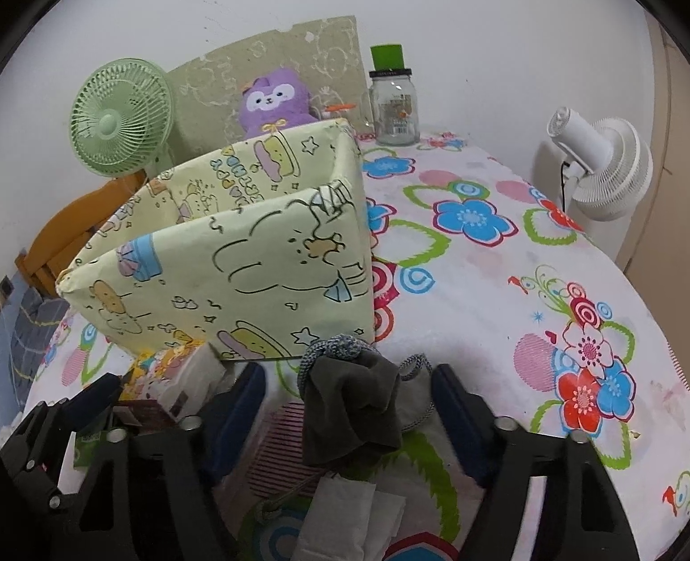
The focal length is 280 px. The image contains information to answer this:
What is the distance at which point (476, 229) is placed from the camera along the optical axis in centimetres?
22.0

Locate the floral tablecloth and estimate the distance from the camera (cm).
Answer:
(507, 303), 15.7 cm

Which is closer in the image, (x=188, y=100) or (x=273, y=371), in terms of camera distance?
(x=273, y=371)

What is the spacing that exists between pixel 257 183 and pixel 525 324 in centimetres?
23.3

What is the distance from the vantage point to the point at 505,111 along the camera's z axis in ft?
1.604

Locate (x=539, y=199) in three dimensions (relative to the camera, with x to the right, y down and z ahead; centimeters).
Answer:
(22.4, -9.8, 25.0)

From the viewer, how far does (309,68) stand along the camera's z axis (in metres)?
0.436

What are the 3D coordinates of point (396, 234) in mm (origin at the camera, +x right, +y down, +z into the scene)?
(43, -39, 230)

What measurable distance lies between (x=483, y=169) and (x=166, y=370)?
39.7 centimetres

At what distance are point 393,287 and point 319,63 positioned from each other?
51.7 centimetres

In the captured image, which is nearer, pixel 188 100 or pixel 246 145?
pixel 246 145

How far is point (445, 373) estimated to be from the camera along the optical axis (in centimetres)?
9.6

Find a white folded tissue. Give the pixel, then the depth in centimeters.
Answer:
(346,527), 7.3 centimeters

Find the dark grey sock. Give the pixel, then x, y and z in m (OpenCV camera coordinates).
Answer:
(350, 415), at (0.002, 0.044, 0.082)

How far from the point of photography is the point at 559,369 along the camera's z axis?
11.5 cm

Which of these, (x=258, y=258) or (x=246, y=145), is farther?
(x=246, y=145)

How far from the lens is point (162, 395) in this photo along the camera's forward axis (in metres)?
0.096

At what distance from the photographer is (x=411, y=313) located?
0.167 m

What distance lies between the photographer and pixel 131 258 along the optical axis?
9.6 centimetres

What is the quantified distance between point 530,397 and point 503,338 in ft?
0.132
